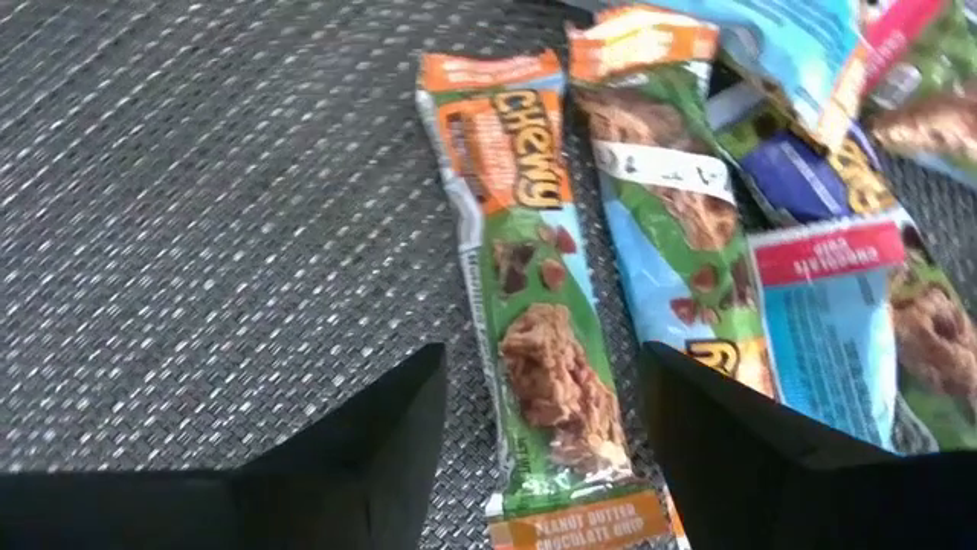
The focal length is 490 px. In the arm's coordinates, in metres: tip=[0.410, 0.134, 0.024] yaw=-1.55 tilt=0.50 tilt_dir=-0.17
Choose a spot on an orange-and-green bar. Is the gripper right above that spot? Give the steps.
Orange-and-green bar: pixel (533, 330)
Going straight down, the gripper lands at: (535, 358)
Error right in the image ≈ 0.000 m
Error up in the image ≈ 0.007 m
Image right, in the arm's axes = (cos(yaw), sin(yaw)) = (cos(-1.55), sin(-1.55)) = (0.021, -1.000)
Image up, in the arm's axes = (-sin(yaw), cos(yaw)) = (1.000, 0.021)
Move = error right × image right + error up × image up = 0.000 × (0.021, -1.000) + 0.007 × (1.000, 0.021) = (0.007, 0.000) m
Target = tip + move = (0.410, 0.134) + (0.007, 0.000) = (0.417, 0.134) m
Length of the move = √(0.007² + 0.000²) = 0.007 m
Lined up (within 0.02 m)? 0.007 < 0.02, so yes
